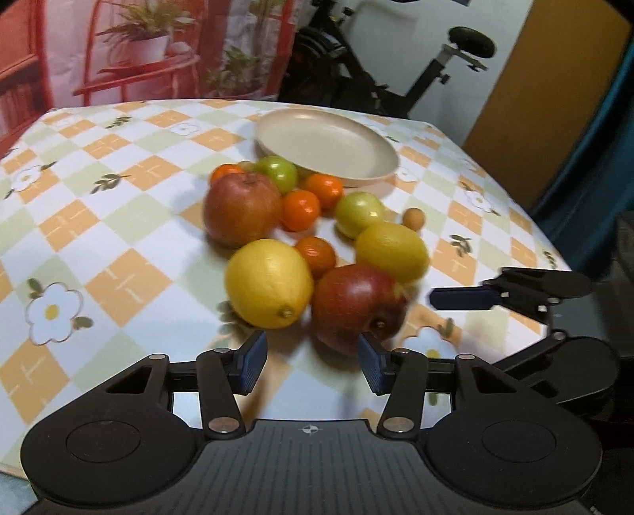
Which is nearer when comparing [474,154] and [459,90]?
[474,154]

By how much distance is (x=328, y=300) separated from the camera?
17.8 cm

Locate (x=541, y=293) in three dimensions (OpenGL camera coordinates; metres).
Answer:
(0.163, -0.018, -0.160)

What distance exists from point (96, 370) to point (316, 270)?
0.177 metres

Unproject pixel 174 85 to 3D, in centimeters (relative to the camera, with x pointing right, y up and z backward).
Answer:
(-45.7, 61.4, -77.5)

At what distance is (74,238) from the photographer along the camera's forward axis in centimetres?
20.3

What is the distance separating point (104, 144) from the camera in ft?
0.973

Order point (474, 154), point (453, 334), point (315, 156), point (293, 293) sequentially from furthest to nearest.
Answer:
point (474, 154) → point (315, 156) → point (453, 334) → point (293, 293)

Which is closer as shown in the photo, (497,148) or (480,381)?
(480,381)

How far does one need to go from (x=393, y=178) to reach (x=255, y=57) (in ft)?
3.326

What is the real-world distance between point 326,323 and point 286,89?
1.494 m

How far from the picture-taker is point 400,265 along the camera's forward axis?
216mm

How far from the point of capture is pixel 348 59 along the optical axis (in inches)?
42.78

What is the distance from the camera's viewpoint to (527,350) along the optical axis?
0.122 metres

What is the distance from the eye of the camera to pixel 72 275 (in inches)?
7.19

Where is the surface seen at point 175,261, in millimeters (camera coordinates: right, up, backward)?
(-108, 5, -219)

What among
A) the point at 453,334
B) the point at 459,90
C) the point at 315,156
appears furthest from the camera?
the point at 459,90

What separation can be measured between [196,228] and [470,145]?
90.3cm

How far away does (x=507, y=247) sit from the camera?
1.169 ft

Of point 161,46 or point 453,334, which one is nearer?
point 453,334

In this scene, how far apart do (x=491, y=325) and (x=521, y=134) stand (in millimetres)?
768

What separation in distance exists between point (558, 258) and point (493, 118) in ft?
1.809

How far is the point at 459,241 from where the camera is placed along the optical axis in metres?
0.331
